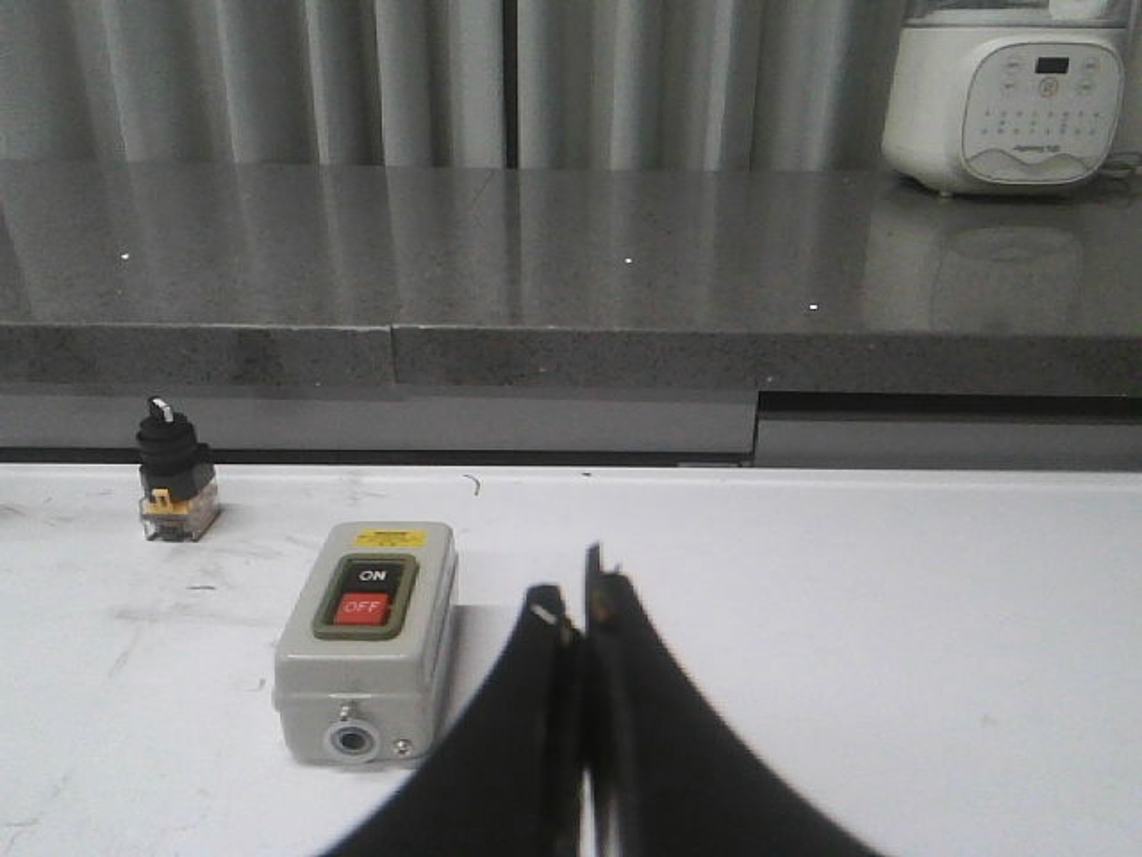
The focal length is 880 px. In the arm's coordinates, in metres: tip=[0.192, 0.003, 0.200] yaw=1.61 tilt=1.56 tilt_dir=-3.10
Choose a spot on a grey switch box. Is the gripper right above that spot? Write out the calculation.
Grey switch box: pixel (366, 643)
Spot straight below the gripper: below the image
Error right in the image ≈ -0.082 m
Error up in the image ≈ 0.171 m
Image right, in the arm's axes = (cos(yaw), sin(yaw)) = (cos(1.61), sin(1.61)) = (-0.039, 0.999)
Image up, in the arm's axes = (-sin(yaw), cos(yaw)) = (-0.999, -0.039)
Move = error right × image right + error up × image up = -0.082 × (-0.039, 0.999) + 0.171 × (-0.999, -0.039) = (-0.168, -0.089) m
Target = tip + move = (0.192, 0.003) + (-0.168, -0.089) = (0.024, -0.086) m
Length of the move = √((-0.168)² + (-0.089)²) = 0.190 m
Lined up (within 0.02 m)? 0.190 ≥ 0.02, so no
